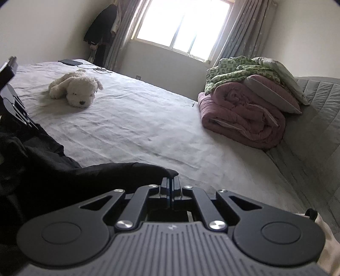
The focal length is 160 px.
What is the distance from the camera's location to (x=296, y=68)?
1012 mm

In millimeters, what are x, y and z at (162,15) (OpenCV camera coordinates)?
(-150, -2119, 2048)

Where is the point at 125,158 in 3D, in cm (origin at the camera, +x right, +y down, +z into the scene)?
(-11.5, 4.2, 38.1)

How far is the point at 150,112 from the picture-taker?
0.73 meters

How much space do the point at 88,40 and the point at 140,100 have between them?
79.83 inches

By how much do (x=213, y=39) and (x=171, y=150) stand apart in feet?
7.93

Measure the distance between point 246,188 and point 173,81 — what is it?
7.261 ft

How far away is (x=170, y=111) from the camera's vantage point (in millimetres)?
877

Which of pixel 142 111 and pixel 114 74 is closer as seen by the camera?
pixel 142 111

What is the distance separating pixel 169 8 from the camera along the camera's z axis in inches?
77.55

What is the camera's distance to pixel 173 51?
2207 millimetres

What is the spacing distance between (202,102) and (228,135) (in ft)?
1.03

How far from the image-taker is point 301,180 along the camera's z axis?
0.51 meters

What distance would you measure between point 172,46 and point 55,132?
2460mm

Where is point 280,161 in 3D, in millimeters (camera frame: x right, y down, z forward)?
(587, 112, 695)

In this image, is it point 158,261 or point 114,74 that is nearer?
point 158,261

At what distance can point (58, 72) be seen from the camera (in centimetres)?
84.3

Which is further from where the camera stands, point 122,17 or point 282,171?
point 122,17

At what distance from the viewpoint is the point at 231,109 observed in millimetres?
821

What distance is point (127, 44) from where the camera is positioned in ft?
7.20

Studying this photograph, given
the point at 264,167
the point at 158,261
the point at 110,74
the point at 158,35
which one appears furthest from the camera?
the point at 158,35

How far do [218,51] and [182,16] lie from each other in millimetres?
871

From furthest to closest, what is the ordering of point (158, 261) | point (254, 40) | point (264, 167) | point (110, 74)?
1. point (254, 40)
2. point (110, 74)
3. point (264, 167)
4. point (158, 261)
